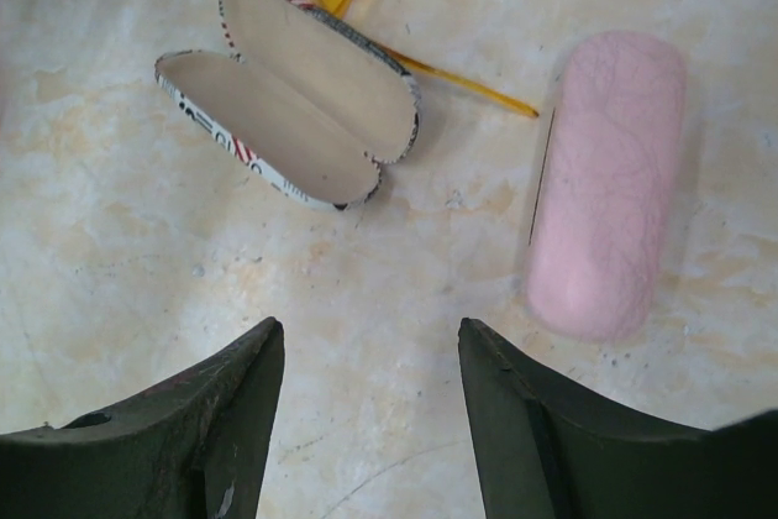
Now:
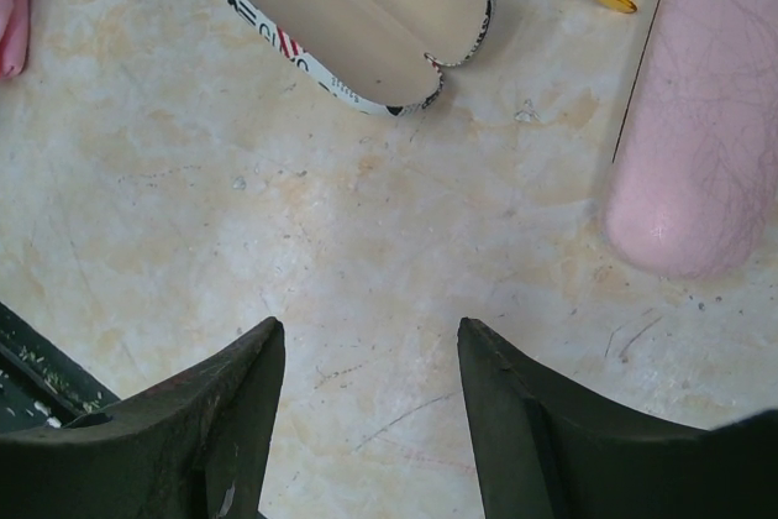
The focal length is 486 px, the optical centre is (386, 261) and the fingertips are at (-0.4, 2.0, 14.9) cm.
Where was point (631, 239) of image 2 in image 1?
[550, 309]
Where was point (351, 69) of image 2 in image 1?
[299, 166]
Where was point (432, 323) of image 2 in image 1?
[385, 393]
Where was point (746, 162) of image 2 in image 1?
[632, 244]
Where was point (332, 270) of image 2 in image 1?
[290, 349]
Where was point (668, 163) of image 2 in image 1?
[572, 246]
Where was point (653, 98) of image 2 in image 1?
[556, 193]
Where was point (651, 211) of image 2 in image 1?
[563, 286]
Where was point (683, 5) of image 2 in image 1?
[571, 119]
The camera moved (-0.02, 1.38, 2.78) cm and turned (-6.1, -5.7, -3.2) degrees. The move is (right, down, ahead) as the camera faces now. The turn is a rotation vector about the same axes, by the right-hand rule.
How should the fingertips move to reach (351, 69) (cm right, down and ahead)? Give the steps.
Same point in image 1: (299, 166)
Lens distortion: small
Corrected for the turn = (299, 166) rotated by (6.1, 5.7, 3.2) degrees = (353, 109)
Parallax in y = 109 - 69 = 40 px
Pixels from centre = 109 - 261 = -152 px
Depth = (focal length · move down - pixels from centre · move ahead) / parallax = (486 · 1.38 - (-152) · 2.78) / 40 = (670.68 - (-422.56)) / 40 = 1093.24 / 40 = 27.3 cm
Right of the camera = (x - centre x) · depth / focal length = (351 - 386) · 27.3 / 486 = -2.0 cm
Down from the camera = (y - centre y) · depth / focal length = (69 - 261) · 27.3 / 486 = -10.8 cm
Offset = (right, down, depth) - fingertips = (-2.0, -10.8, 27.3) - (-0.4, 2.0, 14.9) = (-1.6, -12.8, 12.4) cm
Between the fingers? no
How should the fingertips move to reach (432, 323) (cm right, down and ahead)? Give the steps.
Same point in image 1: (385, 393)
Lens distortion: small, but the shift is too small to rely on once the turn is undone
Depth ≈ 25.5 cm
Right of the camera = (x - centre x) · depth / focal length = (432 - 386) · 25.5 / 486 = 2.4 cm
Down from the camera = (y - centre y) · depth / focal length = (323 - 261) · 25.5 / 486 = 3.3 cm
Offset = (right, down, depth) - fingertips = (2.4, 3.3, 25.5) - (-0.4, 2.0, 14.9) = (2.8, 1.3, 10.6) cm
Between the fingers? no
